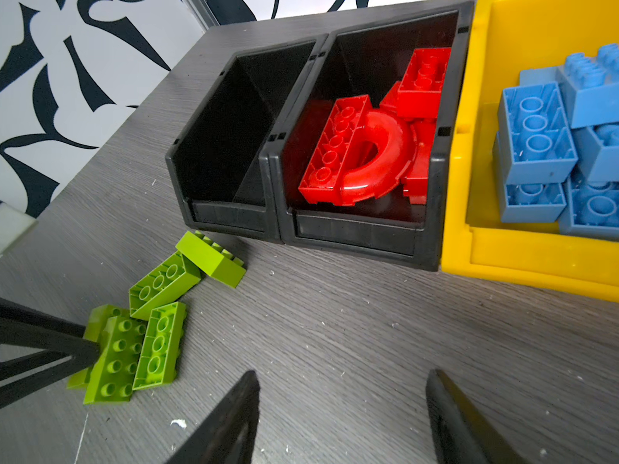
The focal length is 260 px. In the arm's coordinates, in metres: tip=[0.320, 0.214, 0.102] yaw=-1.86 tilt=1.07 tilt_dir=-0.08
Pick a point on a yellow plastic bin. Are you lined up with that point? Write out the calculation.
Yellow plastic bin: at (572, 273)
Going straight down, the gripper lands at: (392, 394)
Gap right in the picture ≈ 0.104 m
Gap up in the picture ≈ 0.046 m
Picture right, in the arm's axes = (cos(yaw), sin(yaw)) = (cos(-1.86), sin(-1.86)) = (-0.285, -0.958)
Picture up, in the arm's axes = (-sin(yaw), cos(yaw)) = (0.958, -0.285)
Move = gap right · picture right + gap up · picture up = 0.104 · (-0.285, -0.958) + 0.046 · (0.958, -0.285) = (0.014, -0.113) m
New position = tip + move = (0.320, 0.214) + (0.014, -0.113) = (0.334, 0.101) m
Distance to move = √(0.014² + (-0.113)²) = 0.114 m
Lined up (within 0.02 m)? 0.114 ≥ 0.02, so no
